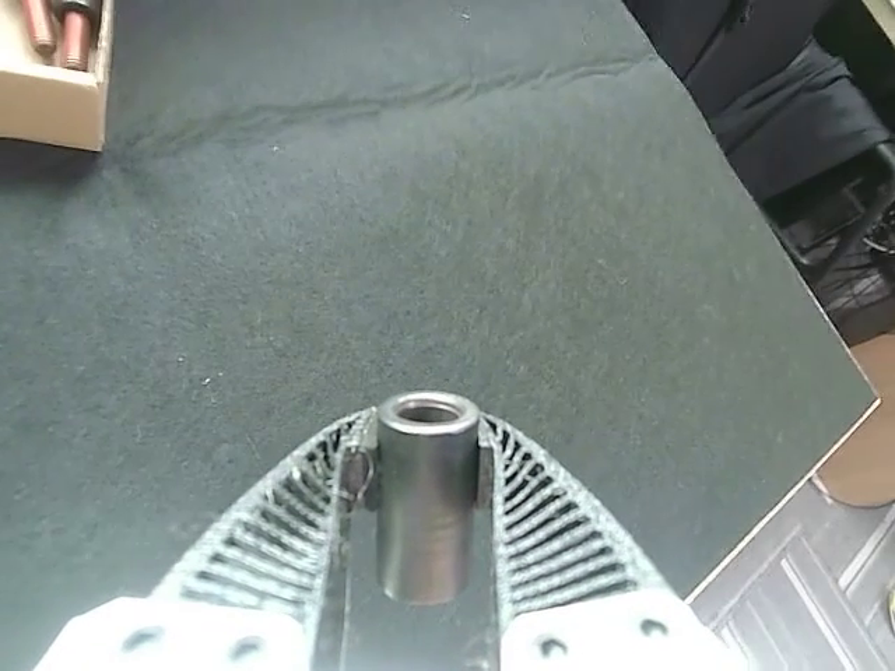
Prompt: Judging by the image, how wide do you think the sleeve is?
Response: I'd put it at 1.9 cm.

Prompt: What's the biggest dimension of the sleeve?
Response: I'd say 4.3 cm.

